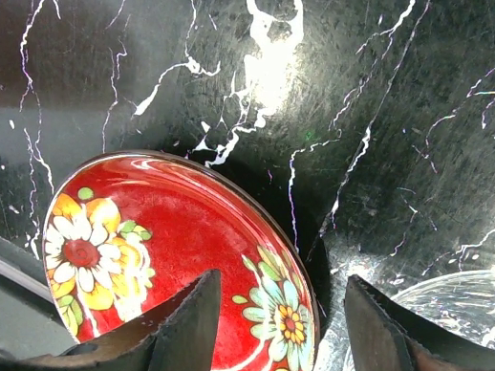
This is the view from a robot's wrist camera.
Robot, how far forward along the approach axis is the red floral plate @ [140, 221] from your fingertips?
4.5 centimeters.

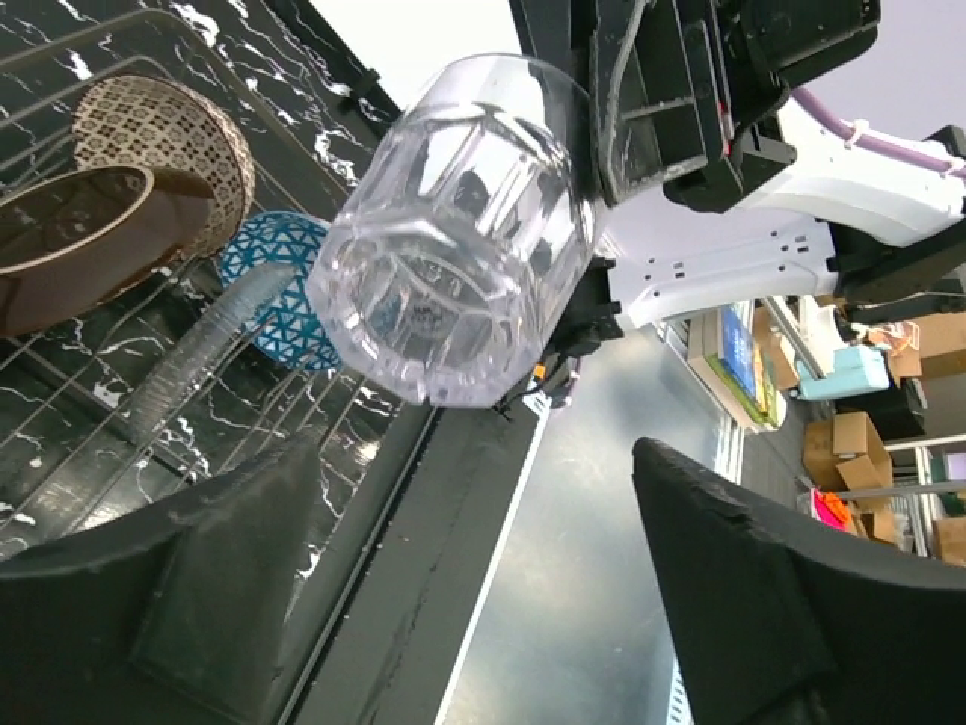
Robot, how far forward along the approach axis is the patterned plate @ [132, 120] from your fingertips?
27.9 centimeters.

